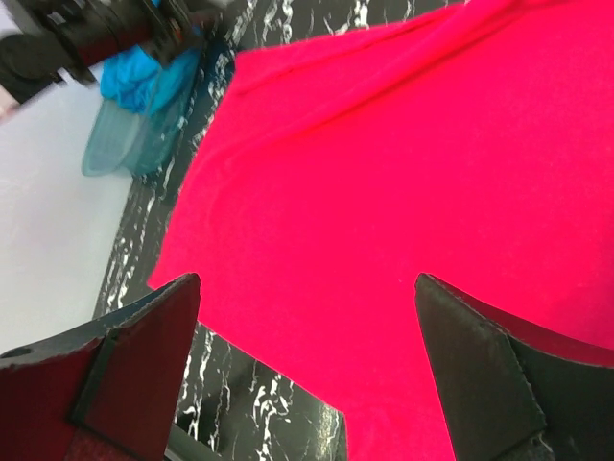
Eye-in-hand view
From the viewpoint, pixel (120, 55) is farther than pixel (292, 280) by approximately 35 centimeters.
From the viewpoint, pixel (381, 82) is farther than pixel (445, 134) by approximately 5 centimeters.
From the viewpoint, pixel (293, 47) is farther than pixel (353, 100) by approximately 11 centimeters.
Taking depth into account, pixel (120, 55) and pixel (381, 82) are 62 centimeters apart.
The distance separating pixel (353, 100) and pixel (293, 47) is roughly 17 centimeters.
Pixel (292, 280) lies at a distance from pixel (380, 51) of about 27 centimeters.
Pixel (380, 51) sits 41 centimeters from the camera.
